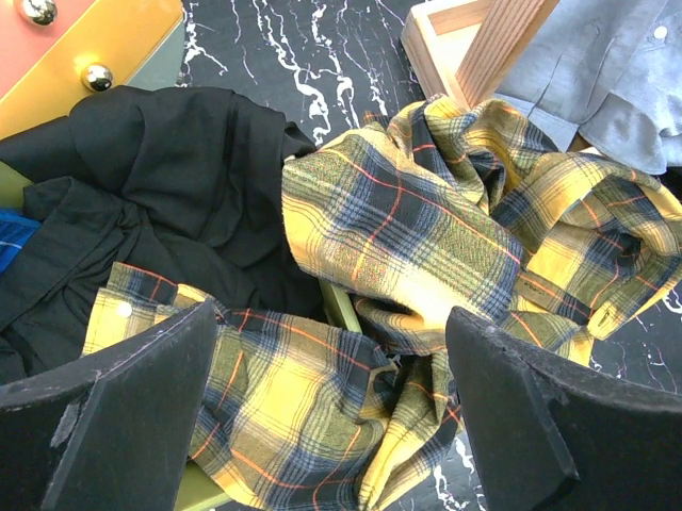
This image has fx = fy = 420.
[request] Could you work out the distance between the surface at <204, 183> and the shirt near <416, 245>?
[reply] Estimated: 19.5 centimetres.
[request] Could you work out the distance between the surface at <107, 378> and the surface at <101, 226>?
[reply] Estimated: 31.3 centimetres.
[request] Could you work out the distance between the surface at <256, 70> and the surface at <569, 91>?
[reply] Estimated: 36.1 centimetres.
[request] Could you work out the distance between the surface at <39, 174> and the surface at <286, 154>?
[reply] Estimated: 18.7 centimetres.
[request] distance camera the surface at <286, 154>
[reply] The camera is 30.0 centimetres from the surface at <286, 154>.
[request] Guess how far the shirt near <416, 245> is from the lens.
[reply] Estimated at 23.0 centimetres.
